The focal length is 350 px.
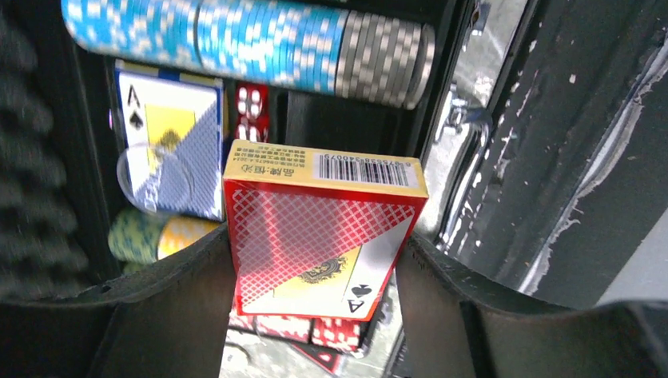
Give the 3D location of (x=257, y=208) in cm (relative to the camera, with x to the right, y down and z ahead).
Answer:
(-2.4, 0.6, 11.1)

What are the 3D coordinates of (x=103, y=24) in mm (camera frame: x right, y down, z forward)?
(-113, -80, 167)

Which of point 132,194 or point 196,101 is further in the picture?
point 132,194

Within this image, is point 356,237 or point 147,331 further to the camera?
point 356,237

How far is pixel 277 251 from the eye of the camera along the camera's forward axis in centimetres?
12.7

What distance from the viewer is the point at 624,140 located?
197mm

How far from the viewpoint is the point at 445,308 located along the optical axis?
0.08m

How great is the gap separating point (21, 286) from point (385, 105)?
0.24m

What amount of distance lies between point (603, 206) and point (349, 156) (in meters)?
0.20

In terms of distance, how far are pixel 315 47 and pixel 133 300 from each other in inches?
5.09

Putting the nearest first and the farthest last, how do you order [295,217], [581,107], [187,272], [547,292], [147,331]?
1. [147,331]
2. [187,272]
3. [295,217]
4. [581,107]
5. [547,292]

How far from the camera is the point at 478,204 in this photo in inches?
9.13

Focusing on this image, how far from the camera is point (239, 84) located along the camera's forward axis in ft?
0.63

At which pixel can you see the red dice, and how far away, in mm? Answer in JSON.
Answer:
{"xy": [252, 108], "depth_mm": 197}

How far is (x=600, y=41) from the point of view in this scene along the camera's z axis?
0.18 meters

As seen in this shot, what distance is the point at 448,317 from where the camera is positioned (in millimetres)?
79

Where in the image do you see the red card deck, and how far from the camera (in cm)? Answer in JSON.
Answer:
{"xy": [320, 212], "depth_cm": 11.3}

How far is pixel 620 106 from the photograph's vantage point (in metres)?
0.19

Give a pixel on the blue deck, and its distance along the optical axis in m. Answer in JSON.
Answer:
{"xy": [168, 149], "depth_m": 0.214}

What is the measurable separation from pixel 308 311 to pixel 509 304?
10.8 cm
